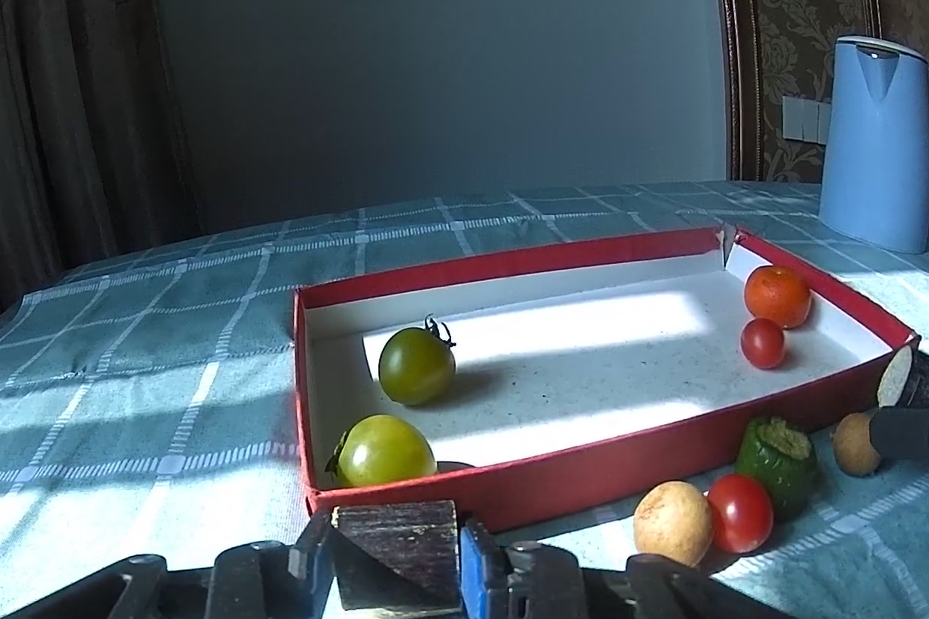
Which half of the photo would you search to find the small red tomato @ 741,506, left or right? right
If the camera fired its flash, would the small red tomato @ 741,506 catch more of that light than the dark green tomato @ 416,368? yes
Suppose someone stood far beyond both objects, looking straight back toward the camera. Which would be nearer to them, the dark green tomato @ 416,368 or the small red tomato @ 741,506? the dark green tomato
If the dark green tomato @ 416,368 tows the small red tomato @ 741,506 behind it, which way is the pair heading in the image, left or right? left
